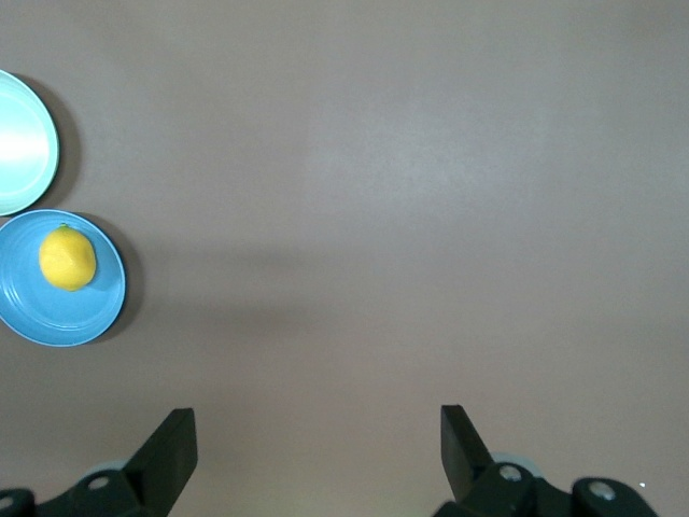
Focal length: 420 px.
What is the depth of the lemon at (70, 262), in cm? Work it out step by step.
Real size ≈ 7.6 cm
Edge pixels: (45, 237), (89, 281)
Apparent size = √((89 - 45)² + (281 - 237)²) = 62 px
Depth = focal length × real size / apparent size = 420 × 7.6 / 62 = 51.5 cm
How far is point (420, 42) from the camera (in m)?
0.56
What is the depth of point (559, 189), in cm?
58.9
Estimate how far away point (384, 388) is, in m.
0.64
